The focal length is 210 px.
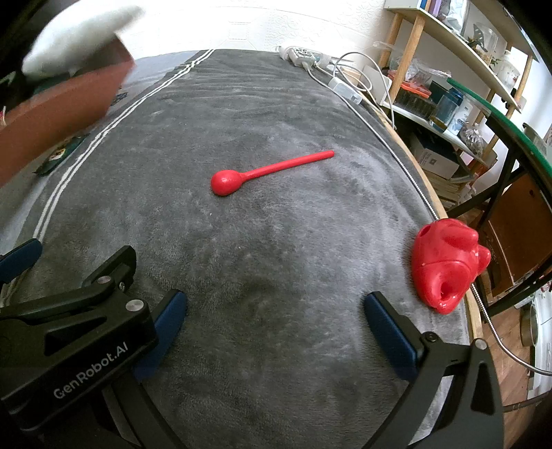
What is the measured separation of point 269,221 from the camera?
5.06 inches

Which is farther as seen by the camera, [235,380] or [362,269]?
[362,269]

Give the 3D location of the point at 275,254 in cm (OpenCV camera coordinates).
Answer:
(-0.1, 1.1, 11.7)

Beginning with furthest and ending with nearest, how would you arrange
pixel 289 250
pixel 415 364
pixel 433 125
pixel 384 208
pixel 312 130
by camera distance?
pixel 433 125
pixel 312 130
pixel 384 208
pixel 289 250
pixel 415 364

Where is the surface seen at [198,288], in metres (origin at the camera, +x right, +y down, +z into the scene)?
(-0.039, 0.027, 0.099)

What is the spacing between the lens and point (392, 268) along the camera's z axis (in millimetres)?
128

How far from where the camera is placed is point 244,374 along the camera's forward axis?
0.080 meters

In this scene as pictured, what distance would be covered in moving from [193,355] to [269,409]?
43mm

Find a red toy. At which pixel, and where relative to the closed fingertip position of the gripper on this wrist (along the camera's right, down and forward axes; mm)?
(445, 266), offset (104, -17, -27)

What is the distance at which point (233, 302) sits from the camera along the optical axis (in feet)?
0.326

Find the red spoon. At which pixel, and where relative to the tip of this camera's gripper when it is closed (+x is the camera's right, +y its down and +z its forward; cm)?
(255,174), offset (-1.6, -7.8, 1.4)

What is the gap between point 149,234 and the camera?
10.8 centimetres

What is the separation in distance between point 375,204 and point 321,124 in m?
0.123

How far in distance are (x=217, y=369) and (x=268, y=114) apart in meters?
0.231

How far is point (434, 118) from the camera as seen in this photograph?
22.08 inches

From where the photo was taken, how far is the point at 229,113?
198 millimetres

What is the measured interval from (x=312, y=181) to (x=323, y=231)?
0.145 ft

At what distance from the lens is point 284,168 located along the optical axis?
155 millimetres
